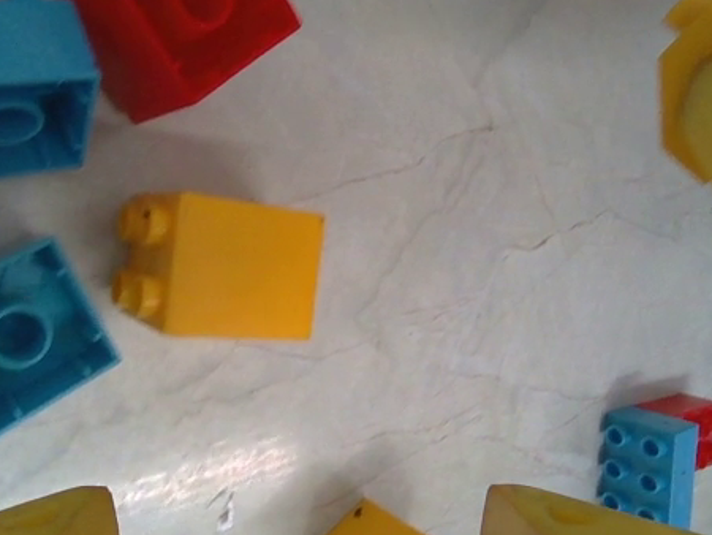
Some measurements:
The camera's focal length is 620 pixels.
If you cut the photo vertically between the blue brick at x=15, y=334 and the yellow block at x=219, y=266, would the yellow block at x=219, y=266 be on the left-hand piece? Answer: no
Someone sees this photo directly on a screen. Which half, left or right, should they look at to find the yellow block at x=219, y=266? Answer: left
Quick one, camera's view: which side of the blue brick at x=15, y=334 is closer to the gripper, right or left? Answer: right
